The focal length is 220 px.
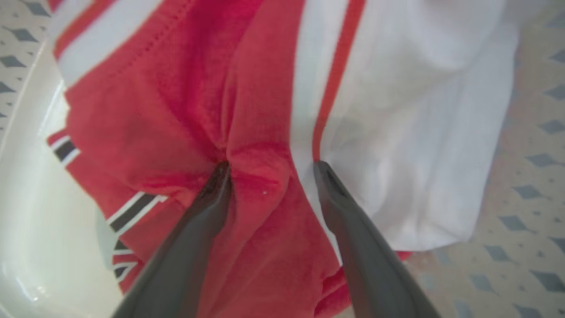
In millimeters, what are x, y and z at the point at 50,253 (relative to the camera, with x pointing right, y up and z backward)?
(-149, -65, -129)

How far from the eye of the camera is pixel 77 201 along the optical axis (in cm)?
12.7

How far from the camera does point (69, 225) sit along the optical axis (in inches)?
5.07

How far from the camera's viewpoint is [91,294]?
0.446 ft

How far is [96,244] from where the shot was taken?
0.134 meters

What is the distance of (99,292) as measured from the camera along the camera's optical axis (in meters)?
0.138

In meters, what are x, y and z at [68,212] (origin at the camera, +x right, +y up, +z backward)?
(-0.133, -0.037, -0.127)

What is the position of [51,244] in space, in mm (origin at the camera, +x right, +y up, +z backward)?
(-147, -58, -128)

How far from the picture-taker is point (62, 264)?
131 millimetres

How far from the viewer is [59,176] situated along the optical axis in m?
0.122

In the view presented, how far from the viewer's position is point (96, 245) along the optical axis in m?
0.134

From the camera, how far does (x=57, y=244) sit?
0.129 m
